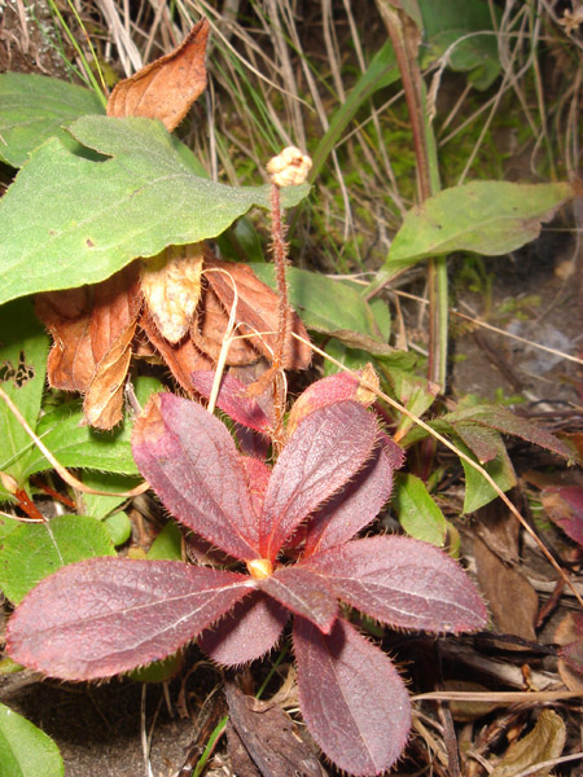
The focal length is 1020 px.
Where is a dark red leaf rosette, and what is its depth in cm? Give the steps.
Location: (272, 588)
Edges: (39, 584), (474, 588)
Size in pixels = sqrt((474 - 39)^2 + (588 - 584)^2) = 435 px
Real size ≈ 7.3 cm
Depth = focal length * real size / size in pixels = 1020 * 7.3 / 435 = 17.1 cm
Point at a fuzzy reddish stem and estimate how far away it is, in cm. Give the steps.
Location: (284, 306)
Edges: (276, 184), (276, 446)
Size in pixels = 446 - 184 = 262 px
Real size ≈ 4.4 cm
Depth = focal length * real size / size in pixels = 1020 * 4.4 / 262 = 17.1 cm
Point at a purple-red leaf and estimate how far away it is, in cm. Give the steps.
Location: (403, 583)
Edges: (312, 556), (485, 610)
Size in pixels = sqrt((485 - 312)^2 + (610 - 556)^2) = 181 px
Real size ≈ 3.0 cm
Depth = focal length * real size / size in pixels = 1020 * 3.0 / 181 = 16.9 cm
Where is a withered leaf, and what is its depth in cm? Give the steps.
Location: (112, 346)
Edges: (100, 427), (123, 270)
Size in pixels = sqrt((123 - 100)^2 + (427 - 270)^2) = 159 px
Real size ≈ 3.3 cm
Depth = focal length * real size / size in pixels = 1020 * 3.3 / 159 = 21.2 cm
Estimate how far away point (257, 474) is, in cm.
19.1
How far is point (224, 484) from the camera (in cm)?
17.7
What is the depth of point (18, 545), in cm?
20.3
